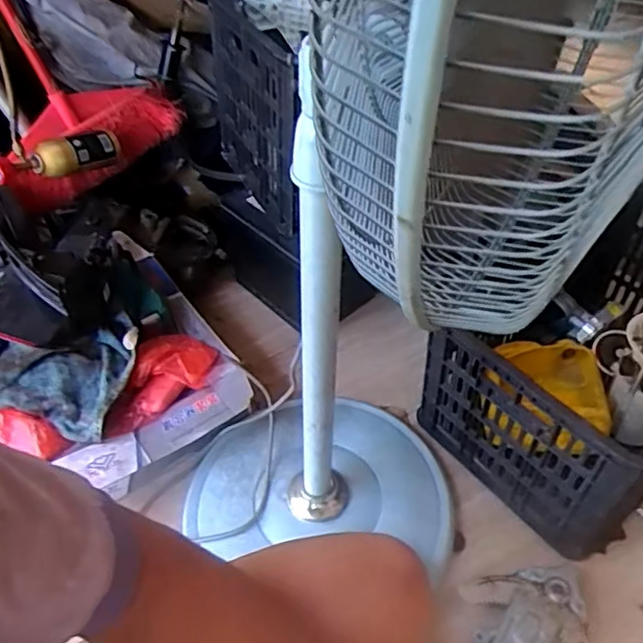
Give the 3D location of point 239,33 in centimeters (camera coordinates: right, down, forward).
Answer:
(-11.0, -38.8, 83.2)

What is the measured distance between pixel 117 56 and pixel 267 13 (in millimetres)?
359

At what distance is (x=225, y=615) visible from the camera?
313 millimetres

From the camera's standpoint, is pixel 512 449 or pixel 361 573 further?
pixel 512 449

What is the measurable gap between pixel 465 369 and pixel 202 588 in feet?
1.817

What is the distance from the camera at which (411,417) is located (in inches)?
39.18

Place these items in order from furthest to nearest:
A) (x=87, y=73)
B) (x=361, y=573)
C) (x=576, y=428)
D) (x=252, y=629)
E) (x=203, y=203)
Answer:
1. (x=203, y=203)
2. (x=87, y=73)
3. (x=576, y=428)
4. (x=361, y=573)
5. (x=252, y=629)

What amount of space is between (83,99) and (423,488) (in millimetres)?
830

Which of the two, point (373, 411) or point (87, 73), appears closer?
point (373, 411)

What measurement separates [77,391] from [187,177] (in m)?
0.518

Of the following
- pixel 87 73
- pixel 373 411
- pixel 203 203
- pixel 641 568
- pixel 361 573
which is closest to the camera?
pixel 361 573

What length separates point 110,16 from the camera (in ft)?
3.546

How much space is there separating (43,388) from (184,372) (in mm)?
187

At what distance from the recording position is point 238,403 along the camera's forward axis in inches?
35.30

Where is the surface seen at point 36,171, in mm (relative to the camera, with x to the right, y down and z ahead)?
(-431, -227, 931)

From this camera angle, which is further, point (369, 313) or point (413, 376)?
point (369, 313)

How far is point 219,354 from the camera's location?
924 mm

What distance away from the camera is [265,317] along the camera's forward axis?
45.93 inches

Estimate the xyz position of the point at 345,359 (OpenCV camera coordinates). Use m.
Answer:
(0.043, 0.070, 1.113)

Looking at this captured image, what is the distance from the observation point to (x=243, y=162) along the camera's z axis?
101.0 cm

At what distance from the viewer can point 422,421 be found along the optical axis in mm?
1002

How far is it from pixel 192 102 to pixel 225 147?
24.3 cm

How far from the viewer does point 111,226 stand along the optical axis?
110.0cm
